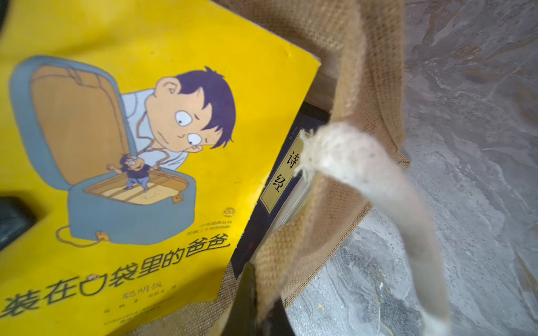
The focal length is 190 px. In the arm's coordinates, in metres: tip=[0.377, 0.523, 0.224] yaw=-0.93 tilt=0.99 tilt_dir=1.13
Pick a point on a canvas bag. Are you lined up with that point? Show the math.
Canvas bag: at (350, 32)
Going straight down, the gripper lands at: (348, 254)
Gap right in the image ≈ 0.060 m
Gap up in the image ≈ 0.077 m
Image right, in the arm's axes = (cos(yaw), sin(yaw)) = (cos(-0.93), sin(-0.93)) = (0.598, -0.802)
Image up, in the arm's axes = (-sin(yaw), cos(yaw)) = (0.802, 0.598)
Move = gap right * image right + gap up * image up = 0.060 * (0.598, -0.802) + 0.077 * (0.802, 0.598) = (0.098, -0.002) m
Target = tip + move = (0.377, 0.523) + (0.098, -0.002) = (0.475, 0.521) m
Length of the move = sqrt(0.098^2 + (-0.002)^2) = 0.098 m
Lined up (within 0.02 m)? 0.098 >= 0.02, so no
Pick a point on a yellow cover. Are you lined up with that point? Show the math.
Yellow cover: at (96, 285)
Going straight down, the gripper lands at: (348, 254)
Gap right in the image ≈ -0.080 m
Gap up in the image ≈ -0.007 m
Image right, in the arm's axes = (cos(yaw), sin(yaw)) = (cos(-0.93), sin(-0.93)) = (0.598, -0.802)
Image up, in the arm's axes = (-sin(yaw), cos(yaw)) = (0.802, 0.598)
Move = gap right * image right + gap up * image up = -0.080 * (0.598, -0.802) + (-0.007) * (0.802, 0.598) = (-0.053, 0.060) m
Target = tip + move = (0.377, 0.523) + (-0.053, 0.060) = (0.324, 0.583) m
Length of the move = sqrt((-0.053)^2 + 0.060^2) = 0.080 m
Lined up (within 0.02 m)? 0.080 >= 0.02, so no
